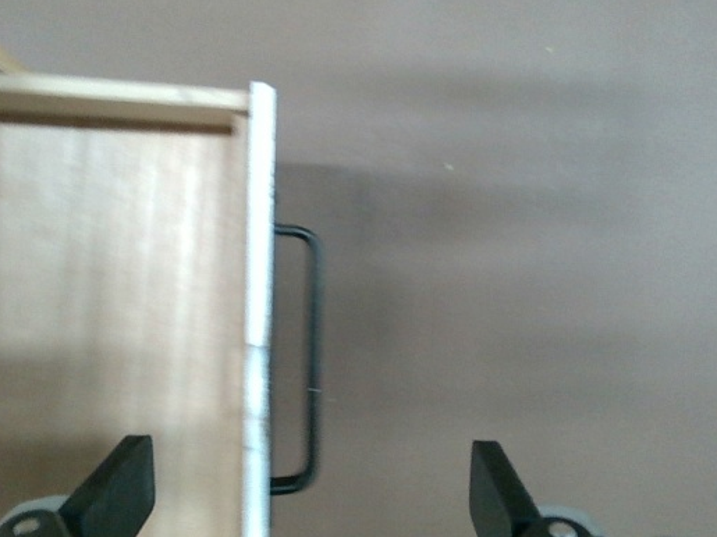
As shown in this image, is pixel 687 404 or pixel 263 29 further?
pixel 687 404

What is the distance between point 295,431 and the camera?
18.95 inches

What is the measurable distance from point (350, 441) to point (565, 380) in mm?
218

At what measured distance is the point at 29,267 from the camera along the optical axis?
29.8 cm

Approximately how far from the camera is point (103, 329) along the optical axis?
0.308 meters

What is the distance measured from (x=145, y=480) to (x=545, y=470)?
18.53 inches

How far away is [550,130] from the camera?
20.34 inches

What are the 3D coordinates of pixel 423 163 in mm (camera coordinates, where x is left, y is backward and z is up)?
(-60, -495, 96)

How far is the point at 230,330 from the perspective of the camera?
1.052 ft

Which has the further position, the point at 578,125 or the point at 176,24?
the point at 578,125

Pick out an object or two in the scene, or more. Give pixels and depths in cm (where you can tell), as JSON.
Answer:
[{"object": "panel", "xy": [258, 316], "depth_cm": 28.0}, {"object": "handle", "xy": [312, 359]}]

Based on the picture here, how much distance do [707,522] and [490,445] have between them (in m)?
0.573

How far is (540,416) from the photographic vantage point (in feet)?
1.718

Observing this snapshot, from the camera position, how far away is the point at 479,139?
0.504 m

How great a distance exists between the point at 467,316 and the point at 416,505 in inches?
7.21

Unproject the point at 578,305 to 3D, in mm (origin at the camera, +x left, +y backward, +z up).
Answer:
(-214, -527, -36)

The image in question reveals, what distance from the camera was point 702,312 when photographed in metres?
0.552
